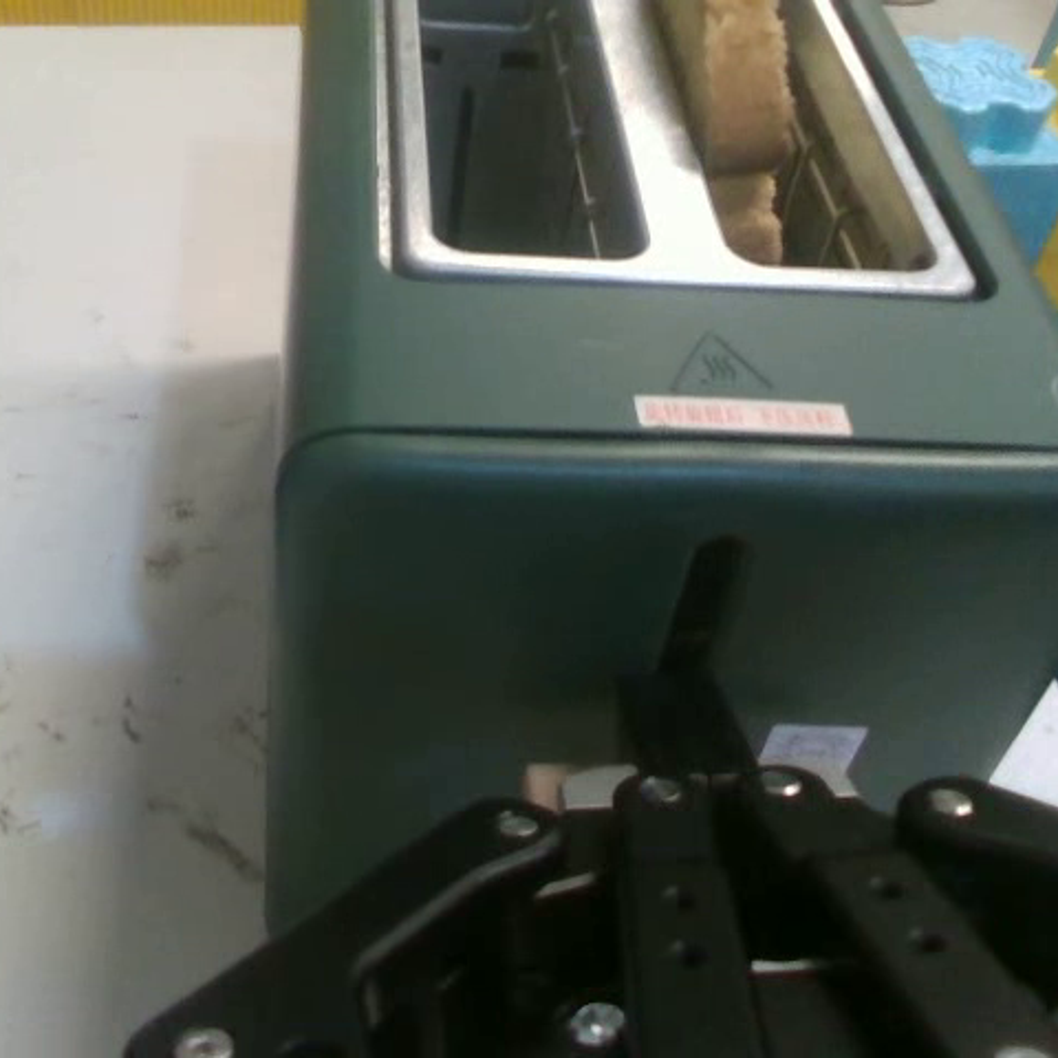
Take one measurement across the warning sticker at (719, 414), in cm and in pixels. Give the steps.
Physical span ≈ 3.0 cm
Edge pixels: (635, 411), (848, 421)
Span in pixels = √((848 − 635)² + (421 − 411)²) = 213 px
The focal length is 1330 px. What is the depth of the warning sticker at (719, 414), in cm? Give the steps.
Depth = focal length × physical span ÷ span in pixels = 1330 × 3.0 ÷ 213 = 18.7 cm
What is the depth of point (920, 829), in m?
0.138
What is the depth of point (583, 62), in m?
0.263
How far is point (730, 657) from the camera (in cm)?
20.3
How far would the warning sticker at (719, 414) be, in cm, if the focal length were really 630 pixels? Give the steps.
Depth = focal length × physical span ÷ span in pixels = 630 × 3.0 ÷ 213 = 8.9 cm
